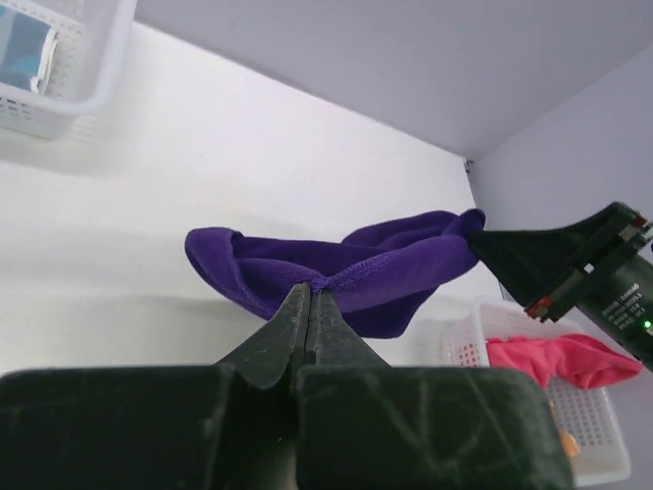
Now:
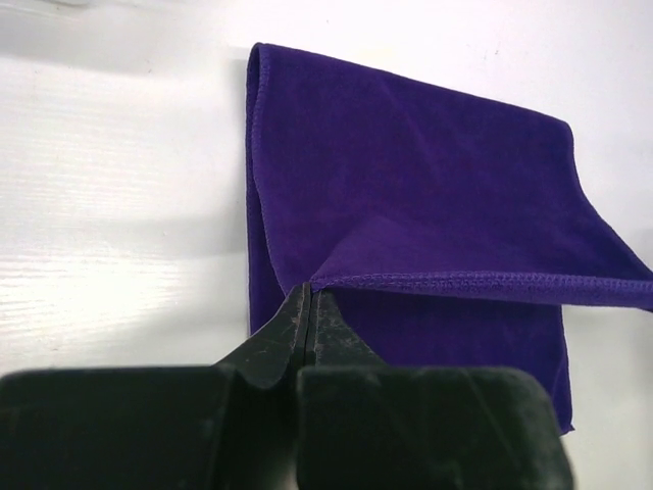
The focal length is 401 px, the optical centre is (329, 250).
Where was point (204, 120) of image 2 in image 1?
[115, 203]
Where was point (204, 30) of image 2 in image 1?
[122, 155]
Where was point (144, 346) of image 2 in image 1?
[58, 324]
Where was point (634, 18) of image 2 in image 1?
[409, 167]
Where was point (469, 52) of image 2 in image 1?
[293, 178]
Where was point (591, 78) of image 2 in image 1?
[378, 198]
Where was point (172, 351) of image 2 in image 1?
[76, 329]
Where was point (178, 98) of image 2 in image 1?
[100, 189]
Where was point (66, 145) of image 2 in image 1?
[28, 208]
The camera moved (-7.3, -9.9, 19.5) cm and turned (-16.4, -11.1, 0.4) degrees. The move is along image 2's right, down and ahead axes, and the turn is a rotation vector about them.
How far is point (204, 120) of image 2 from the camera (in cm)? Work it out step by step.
Match in image 1: (115, 203)
Lens distortion: small
With the camera's turn undone = (115, 203) rotated by (16.4, 11.1, -0.4) degrees = (194, 89)
Parallax in y = 89 - 120 = -31 px
Pixels from centre = 89 - 250 = -161 px
Depth = (focal length · move down - pixels from centre · move ahead) / parallax = (401 · (-9.9) - (-161) · 19.5) / (-31) = (-3969.9 - (-3139.5)) / (-31) = -830.4 / (-31) = 26.8 cm
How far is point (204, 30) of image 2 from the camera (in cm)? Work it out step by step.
Match in image 1: (122, 155)
Lens distortion: small
With the camera's turn undone = (122, 155) rotated by (16.4, 11.1, -0.4) degrees = (195, 36)
Parallax in x = 195 - 204 = -9 px, too small to triangulate
Depth by eye ≈ 27.2 cm
